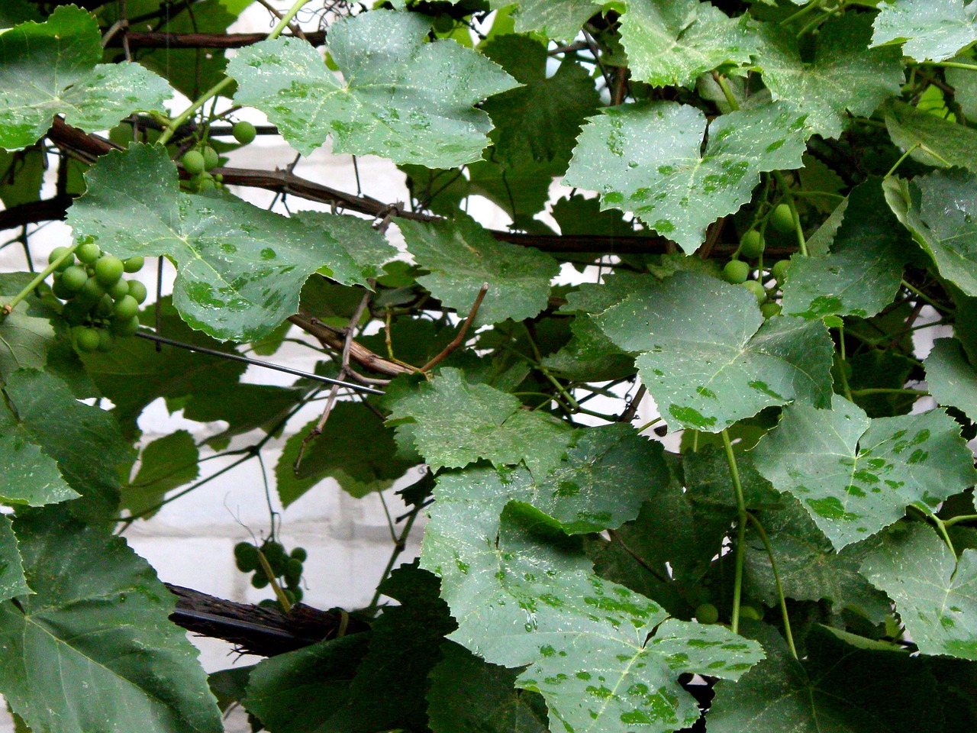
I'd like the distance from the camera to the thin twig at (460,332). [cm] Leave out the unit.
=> 69.2
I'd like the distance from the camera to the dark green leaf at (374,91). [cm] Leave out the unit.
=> 66.7
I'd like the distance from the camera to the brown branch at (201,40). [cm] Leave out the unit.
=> 79.5
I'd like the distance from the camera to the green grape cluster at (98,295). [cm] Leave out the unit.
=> 68.1
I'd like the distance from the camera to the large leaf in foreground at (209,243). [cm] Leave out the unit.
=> 62.4
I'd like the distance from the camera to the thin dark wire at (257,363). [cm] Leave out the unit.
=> 68.9
